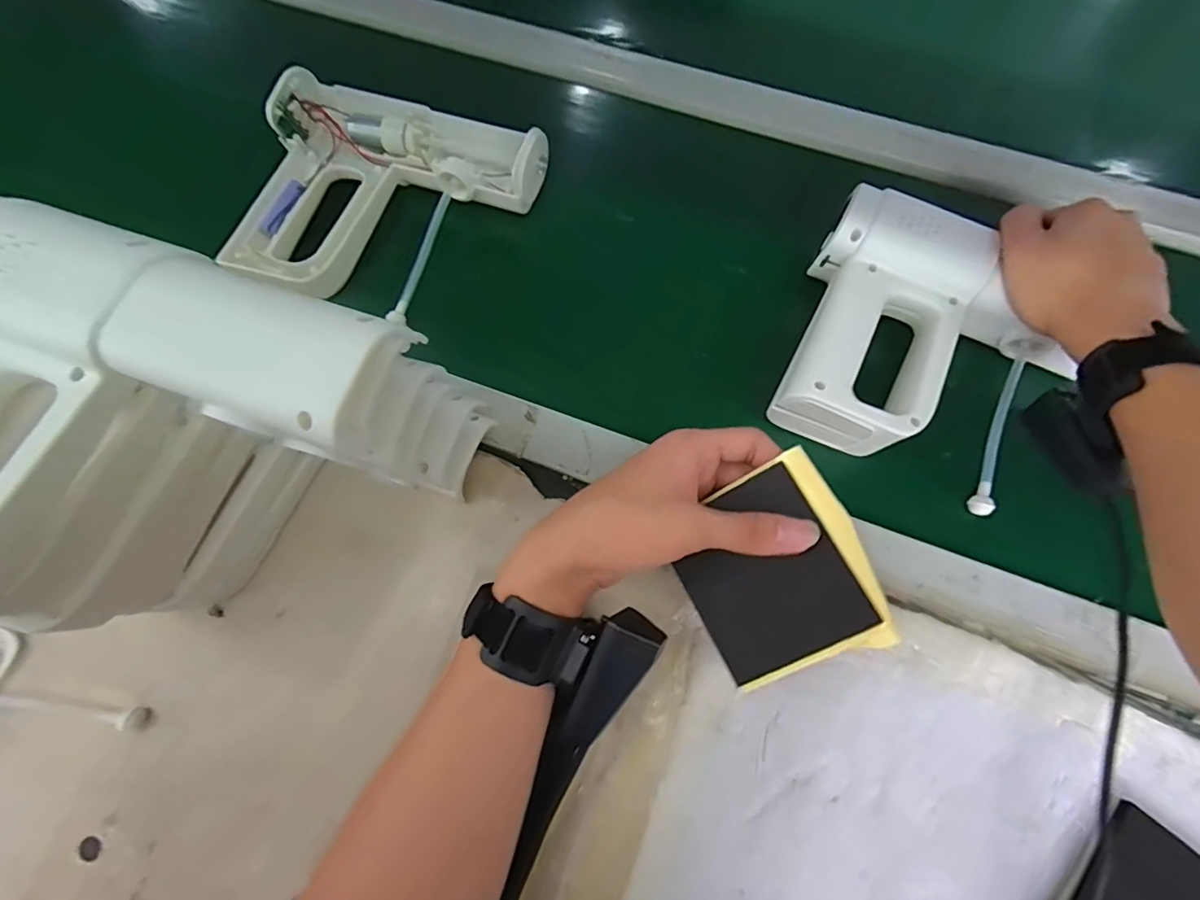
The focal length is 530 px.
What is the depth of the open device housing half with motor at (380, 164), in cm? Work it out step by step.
Edges: (264, 107), (539, 191)
Physical span ≈ 22.2 cm
Span in pixels = √((539 - 264)² + (191 - 107)²) = 288 px
Depth = focal length × physical span / span in pixels = 530 × 22.2 / 288 = 40.9 cm
